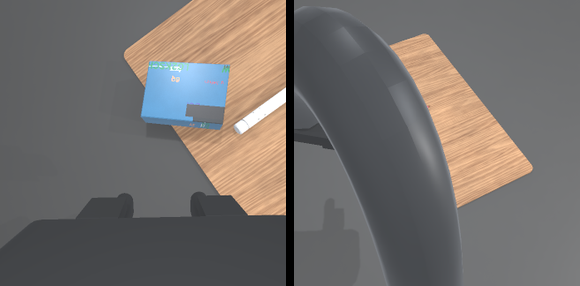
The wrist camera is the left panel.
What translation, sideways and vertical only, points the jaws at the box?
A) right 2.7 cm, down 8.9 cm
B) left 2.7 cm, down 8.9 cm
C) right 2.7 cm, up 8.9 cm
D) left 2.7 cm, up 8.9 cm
C
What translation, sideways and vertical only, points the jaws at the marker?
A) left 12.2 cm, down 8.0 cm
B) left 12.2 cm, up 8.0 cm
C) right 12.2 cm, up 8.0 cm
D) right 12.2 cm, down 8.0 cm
C
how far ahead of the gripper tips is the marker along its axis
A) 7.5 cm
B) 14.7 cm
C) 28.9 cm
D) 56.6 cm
A
